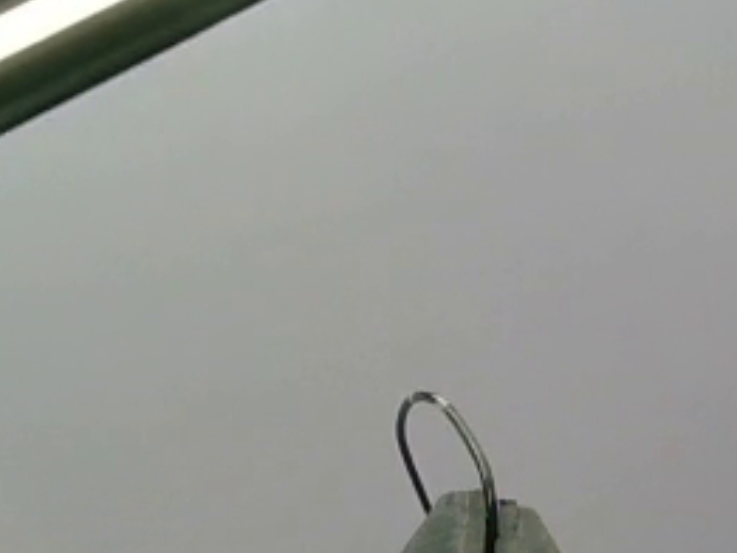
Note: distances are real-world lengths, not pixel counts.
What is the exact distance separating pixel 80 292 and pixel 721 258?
32.2cm

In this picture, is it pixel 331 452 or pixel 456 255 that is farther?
pixel 456 255

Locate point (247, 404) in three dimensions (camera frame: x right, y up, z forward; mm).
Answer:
(-57, -62, 536)

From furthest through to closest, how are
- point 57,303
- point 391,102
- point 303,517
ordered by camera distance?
point 391,102
point 57,303
point 303,517

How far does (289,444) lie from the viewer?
0.53 m

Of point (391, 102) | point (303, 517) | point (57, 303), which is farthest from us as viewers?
point (391, 102)

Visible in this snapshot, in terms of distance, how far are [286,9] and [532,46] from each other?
133 millimetres

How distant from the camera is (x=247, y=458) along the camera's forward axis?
52.7 cm

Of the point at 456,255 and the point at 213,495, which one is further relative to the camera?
the point at 456,255

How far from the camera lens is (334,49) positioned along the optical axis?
1.999ft

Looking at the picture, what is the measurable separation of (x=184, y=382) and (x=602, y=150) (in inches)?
9.71

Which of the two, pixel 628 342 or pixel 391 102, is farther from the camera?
pixel 391 102

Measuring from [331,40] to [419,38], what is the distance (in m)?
0.05

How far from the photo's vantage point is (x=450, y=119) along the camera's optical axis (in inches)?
23.42

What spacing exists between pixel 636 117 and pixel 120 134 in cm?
26.9

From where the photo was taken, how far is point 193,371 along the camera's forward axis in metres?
0.54

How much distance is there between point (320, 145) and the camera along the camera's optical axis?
0.59 m

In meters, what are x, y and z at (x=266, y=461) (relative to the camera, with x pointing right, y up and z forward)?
(-0.047, -0.088, 0.527)

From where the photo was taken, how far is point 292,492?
0.52 metres

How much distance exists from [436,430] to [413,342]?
4.6cm

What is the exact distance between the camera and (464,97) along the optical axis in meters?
0.60

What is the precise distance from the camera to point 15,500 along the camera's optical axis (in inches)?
20.41

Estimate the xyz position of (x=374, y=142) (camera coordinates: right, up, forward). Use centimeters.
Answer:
(0.4, 6.9, 58.9)
